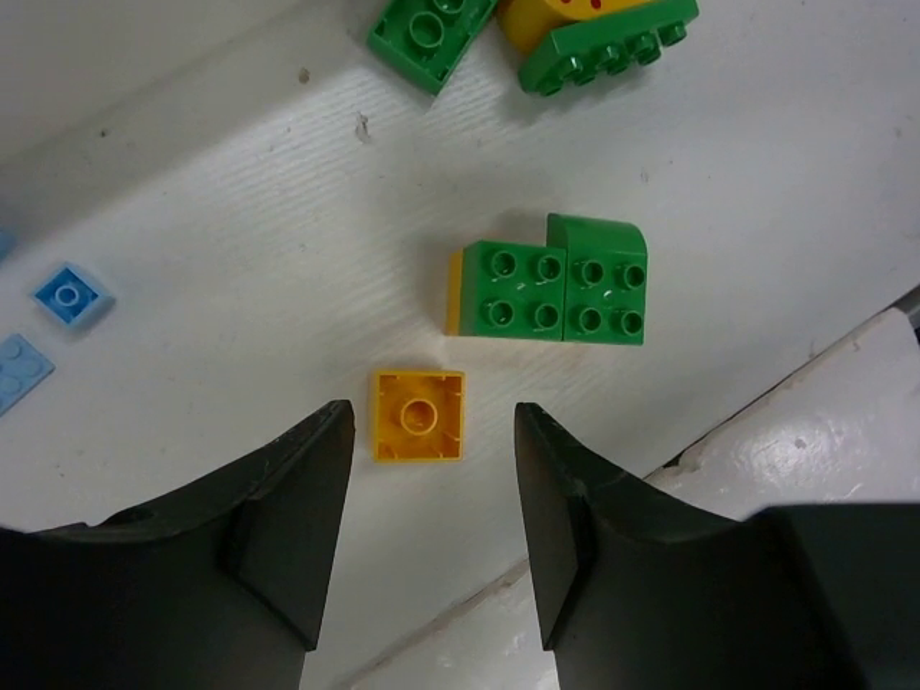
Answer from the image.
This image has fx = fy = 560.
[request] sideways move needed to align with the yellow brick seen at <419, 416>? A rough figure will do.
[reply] Left by 9 mm
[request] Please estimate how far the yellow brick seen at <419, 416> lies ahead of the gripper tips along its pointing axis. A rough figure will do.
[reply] 26 mm
